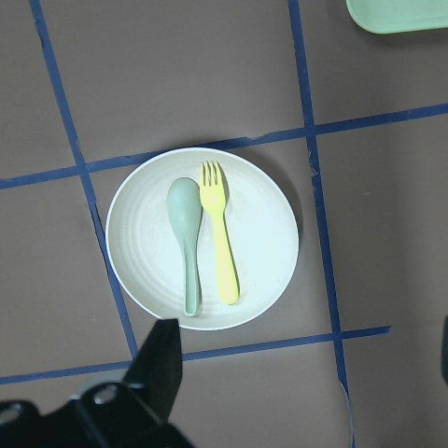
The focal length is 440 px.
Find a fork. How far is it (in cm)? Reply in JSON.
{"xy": [212, 193], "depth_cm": 44.2}
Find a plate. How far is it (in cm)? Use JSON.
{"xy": [144, 251], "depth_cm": 47.6}
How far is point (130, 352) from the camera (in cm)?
51.9
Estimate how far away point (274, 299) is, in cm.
46.8
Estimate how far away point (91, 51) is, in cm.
42.0
